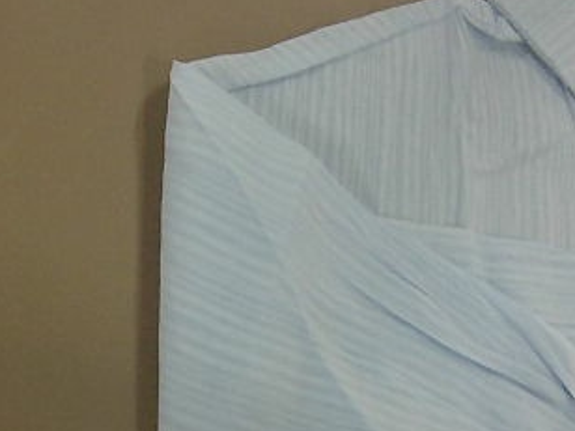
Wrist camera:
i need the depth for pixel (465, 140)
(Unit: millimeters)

It's about 397 mm away.

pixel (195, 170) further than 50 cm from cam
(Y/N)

N

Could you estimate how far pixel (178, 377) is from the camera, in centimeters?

I'd say 31.9 cm.

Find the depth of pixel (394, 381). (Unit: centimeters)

Roughly 34.4 cm.

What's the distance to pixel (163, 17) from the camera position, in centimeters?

Roughly 36.9 cm.

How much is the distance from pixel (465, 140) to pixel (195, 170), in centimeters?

Roughly 12.6 cm in a straight line.

